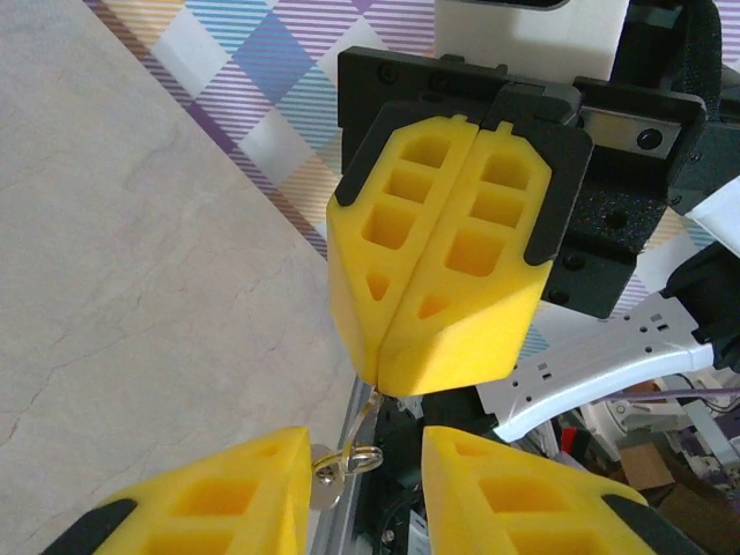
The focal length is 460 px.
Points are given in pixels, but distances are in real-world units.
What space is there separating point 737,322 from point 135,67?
704 mm

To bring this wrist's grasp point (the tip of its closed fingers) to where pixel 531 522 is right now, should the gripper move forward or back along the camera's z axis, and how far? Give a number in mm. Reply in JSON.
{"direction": "back", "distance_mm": 34}

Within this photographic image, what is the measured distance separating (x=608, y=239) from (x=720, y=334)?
0.317 m

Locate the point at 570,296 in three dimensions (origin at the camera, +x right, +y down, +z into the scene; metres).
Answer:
(0.067, 0.006, 0.147)

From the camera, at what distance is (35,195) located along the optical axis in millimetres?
363

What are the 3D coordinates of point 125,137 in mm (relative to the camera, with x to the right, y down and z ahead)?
(-259, -155, 490)

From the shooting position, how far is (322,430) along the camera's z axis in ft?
1.549

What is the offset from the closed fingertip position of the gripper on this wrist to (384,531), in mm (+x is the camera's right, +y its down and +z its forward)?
(20, 215, 354)

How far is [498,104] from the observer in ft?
0.367

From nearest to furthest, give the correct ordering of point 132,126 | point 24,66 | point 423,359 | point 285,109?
point 423,359 → point 24,66 → point 132,126 → point 285,109

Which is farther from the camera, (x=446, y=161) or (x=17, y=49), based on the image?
(x=17, y=49)

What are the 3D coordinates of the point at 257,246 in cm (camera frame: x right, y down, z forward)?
(-13.2, -4.0, 56.7)

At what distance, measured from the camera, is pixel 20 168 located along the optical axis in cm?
36.7

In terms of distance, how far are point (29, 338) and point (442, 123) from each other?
1.043 ft

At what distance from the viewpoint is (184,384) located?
1.229 ft

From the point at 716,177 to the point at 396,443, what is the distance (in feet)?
1.298

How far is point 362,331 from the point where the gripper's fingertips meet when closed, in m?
0.026

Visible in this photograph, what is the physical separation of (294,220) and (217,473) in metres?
0.697

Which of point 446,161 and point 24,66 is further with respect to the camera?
point 24,66

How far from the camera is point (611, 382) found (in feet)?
1.302

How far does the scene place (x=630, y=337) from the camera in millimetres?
399

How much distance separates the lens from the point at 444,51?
138mm

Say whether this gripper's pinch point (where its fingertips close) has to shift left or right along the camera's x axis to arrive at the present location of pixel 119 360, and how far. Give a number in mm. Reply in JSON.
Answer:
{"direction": "left", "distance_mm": 186}

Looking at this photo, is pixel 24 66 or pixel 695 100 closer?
pixel 695 100

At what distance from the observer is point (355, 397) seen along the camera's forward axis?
0.552 metres

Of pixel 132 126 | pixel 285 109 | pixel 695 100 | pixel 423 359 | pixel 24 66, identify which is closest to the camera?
pixel 423 359

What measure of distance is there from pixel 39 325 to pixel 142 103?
0.347m
